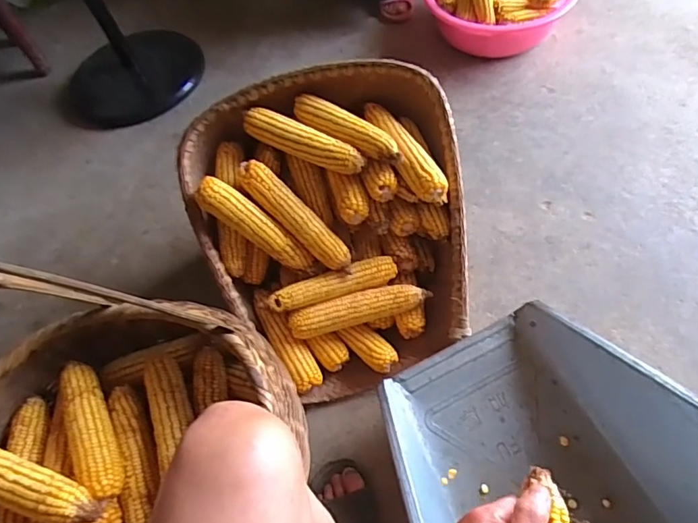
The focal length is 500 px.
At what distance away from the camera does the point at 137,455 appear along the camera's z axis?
65.0 cm

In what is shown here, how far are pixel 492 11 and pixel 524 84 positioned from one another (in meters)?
0.182

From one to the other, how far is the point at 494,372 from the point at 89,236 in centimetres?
84.6

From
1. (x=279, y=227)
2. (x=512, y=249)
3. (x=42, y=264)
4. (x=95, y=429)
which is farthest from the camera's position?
(x=42, y=264)

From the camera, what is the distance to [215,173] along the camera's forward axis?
85.2 centimetres

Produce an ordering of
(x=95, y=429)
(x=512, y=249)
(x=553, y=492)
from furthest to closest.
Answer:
(x=512, y=249)
(x=95, y=429)
(x=553, y=492)

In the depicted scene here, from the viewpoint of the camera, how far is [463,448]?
0.740 m

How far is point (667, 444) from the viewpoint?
64.4cm

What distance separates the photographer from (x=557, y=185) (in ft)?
3.386

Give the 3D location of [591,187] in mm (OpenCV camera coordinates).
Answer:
(491, -150, 1008)

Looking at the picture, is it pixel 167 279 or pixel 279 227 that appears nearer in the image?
pixel 279 227

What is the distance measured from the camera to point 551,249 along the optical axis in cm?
92.7

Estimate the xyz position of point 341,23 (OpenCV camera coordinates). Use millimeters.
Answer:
(-21, -728, 1545)

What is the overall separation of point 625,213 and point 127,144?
110.1 cm

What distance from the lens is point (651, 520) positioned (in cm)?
68.2

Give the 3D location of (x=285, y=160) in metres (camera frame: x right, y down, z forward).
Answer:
(-0.106, -0.170, 0.853)

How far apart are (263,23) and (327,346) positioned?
1118 millimetres

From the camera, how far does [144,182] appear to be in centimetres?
118.4

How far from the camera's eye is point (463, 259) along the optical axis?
2.605 feet

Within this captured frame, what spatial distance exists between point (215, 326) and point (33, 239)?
72.8cm

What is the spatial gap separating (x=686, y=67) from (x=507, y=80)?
408 mm

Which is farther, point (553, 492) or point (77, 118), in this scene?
point (77, 118)

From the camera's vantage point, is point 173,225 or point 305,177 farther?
point 173,225
